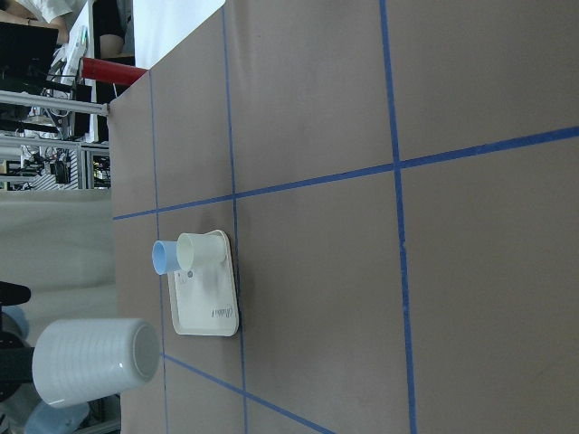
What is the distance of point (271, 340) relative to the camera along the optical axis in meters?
0.76

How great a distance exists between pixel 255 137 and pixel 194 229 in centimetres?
31.1

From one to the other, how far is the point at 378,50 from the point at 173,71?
66.1 cm

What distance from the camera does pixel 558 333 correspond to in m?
0.40

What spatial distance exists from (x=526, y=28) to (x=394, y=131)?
180 millimetres

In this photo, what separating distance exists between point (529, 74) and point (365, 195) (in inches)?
9.59

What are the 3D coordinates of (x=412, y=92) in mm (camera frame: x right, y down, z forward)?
(153, -154, 522)

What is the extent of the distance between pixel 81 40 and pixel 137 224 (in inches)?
54.31

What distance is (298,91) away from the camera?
2.262 ft

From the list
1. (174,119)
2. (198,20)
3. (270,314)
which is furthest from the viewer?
(198,20)

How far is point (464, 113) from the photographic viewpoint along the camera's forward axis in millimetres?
471

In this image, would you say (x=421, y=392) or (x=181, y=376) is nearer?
(x=421, y=392)

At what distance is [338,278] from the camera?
0.63 metres

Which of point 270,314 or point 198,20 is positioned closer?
point 270,314

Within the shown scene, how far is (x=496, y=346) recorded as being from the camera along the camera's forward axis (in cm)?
45.0

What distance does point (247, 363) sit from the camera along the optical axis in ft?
2.71

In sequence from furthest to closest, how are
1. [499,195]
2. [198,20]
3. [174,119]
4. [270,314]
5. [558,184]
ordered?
1. [198,20]
2. [174,119]
3. [270,314]
4. [499,195]
5. [558,184]

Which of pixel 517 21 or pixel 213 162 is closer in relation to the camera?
pixel 517 21

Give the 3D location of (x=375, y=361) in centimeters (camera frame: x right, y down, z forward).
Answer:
(11.8, 20.1, 57.7)

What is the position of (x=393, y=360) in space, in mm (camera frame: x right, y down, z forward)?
(137, 191, 553)

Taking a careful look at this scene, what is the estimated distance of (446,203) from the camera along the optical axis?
491mm

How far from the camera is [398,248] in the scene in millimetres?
545

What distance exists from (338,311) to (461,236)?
230 millimetres
